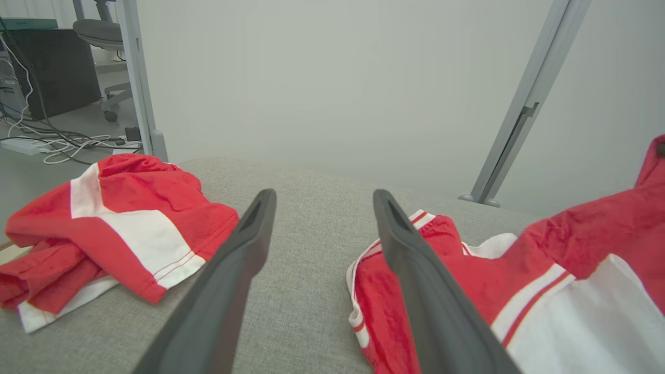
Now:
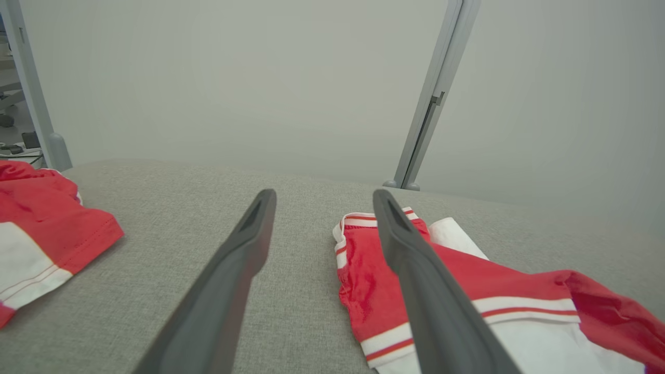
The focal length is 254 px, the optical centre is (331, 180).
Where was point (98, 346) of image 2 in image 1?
hidden
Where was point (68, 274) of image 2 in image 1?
[202, 260]
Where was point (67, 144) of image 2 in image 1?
[167, 140]
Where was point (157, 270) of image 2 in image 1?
[275, 266]
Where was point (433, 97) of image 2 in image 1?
[525, 108]
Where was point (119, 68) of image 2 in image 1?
[216, 75]
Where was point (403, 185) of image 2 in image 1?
[481, 200]
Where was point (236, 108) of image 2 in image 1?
[316, 114]
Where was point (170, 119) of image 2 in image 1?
[255, 122]
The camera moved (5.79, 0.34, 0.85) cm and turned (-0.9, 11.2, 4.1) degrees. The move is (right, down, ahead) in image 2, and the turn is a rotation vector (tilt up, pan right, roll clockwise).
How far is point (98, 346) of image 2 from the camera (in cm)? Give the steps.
In image 1: hidden, so can't triangulate
Depth ≈ 15.6 cm
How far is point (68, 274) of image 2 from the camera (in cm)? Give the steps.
In image 1: (202, 260)
Lens distortion: too large to triangulate
Depth ≈ 19.0 cm
